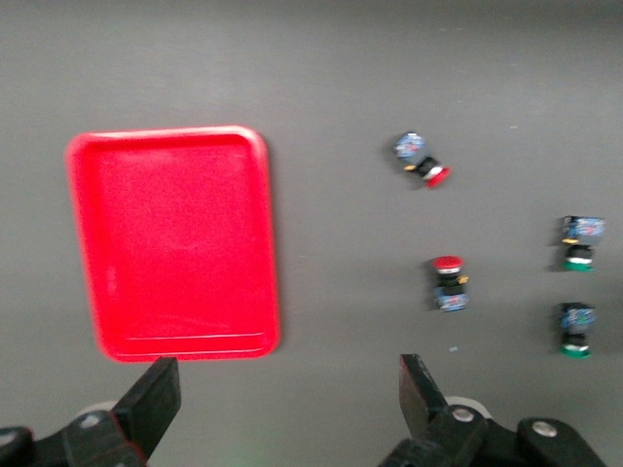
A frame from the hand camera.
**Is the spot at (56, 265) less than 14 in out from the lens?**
No

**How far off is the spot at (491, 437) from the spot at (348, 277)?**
17.8 in

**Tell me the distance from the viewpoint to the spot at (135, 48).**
19.5 in

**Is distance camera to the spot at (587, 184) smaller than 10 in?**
No

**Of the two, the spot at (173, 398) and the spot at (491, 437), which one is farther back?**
The spot at (173, 398)

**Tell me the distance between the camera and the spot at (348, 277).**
21.8 in

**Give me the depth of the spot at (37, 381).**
23.0 in

